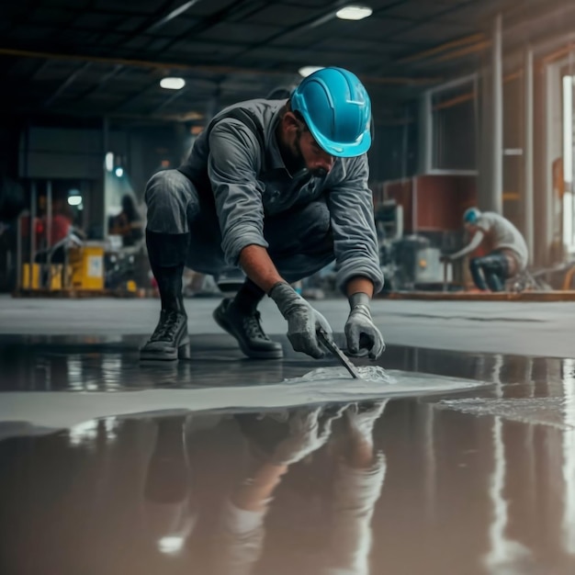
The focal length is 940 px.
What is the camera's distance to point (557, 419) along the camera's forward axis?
1.40 meters

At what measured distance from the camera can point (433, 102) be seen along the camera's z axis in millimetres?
9727

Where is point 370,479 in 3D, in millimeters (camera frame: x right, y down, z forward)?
(88, 203, 991)

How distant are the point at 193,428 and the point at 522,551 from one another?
0.69 metres

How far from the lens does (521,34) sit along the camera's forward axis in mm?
8195

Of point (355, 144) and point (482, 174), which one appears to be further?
point (482, 174)

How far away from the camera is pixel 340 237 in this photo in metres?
2.18

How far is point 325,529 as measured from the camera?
2.57 ft

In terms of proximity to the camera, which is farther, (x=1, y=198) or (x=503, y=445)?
(x=1, y=198)

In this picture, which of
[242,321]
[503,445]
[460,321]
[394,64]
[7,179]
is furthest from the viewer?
[7,179]

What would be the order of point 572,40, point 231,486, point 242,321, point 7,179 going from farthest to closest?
point 7,179, point 572,40, point 242,321, point 231,486

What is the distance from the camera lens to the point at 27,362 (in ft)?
7.61

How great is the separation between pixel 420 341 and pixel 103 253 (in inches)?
319

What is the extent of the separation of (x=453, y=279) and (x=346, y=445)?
8.02 metres

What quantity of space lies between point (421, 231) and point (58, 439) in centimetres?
872

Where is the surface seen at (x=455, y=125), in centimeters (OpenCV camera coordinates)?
(165, -160, 922)

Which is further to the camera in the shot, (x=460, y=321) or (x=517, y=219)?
(x=517, y=219)

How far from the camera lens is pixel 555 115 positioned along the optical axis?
7.95 meters

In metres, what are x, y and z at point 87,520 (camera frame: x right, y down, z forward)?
(-0.18, 0.21, 0.83)

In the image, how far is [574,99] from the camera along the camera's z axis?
7668mm

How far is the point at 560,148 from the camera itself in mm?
7816

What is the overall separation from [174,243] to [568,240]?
19.6 feet

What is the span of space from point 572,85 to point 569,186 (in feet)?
2.82
